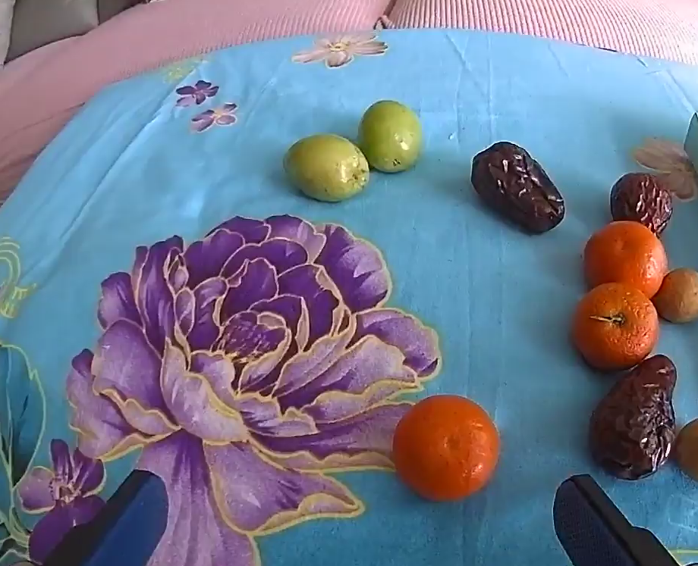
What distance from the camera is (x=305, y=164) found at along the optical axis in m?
0.248

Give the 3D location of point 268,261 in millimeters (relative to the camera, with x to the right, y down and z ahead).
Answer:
(-40, -11, 229)

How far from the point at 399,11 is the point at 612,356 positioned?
551 mm

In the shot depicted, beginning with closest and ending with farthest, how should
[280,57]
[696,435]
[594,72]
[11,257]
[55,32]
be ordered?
1. [696,435]
2. [11,257]
3. [594,72]
4. [280,57]
5. [55,32]

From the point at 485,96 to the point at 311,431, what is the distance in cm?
26.9

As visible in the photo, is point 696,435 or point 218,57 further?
point 218,57

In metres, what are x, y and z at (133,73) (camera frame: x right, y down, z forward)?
(-0.286, -0.289, 0.534)

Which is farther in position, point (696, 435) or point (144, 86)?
point (144, 86)

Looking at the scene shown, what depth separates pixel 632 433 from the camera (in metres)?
0.126

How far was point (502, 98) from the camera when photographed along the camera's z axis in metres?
0.311

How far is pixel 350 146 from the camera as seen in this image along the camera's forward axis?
0.819 ft

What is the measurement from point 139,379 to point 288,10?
1.771 ft

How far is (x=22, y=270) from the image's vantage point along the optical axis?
258 millimetres

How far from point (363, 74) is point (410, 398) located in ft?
0.932

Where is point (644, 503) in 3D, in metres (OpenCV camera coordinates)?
(0.108, 0.077, 0.130)

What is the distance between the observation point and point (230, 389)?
0.607 ft

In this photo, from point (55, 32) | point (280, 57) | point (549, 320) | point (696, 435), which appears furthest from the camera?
point (55, 32)

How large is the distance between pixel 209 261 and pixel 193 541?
14.0 cm

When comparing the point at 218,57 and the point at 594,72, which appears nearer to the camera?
the point at 594,72

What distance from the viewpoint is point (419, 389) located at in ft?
0.578

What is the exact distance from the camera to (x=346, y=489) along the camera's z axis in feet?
0.500

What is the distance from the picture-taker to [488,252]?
0.216 metres

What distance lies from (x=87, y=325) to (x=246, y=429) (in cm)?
11.6
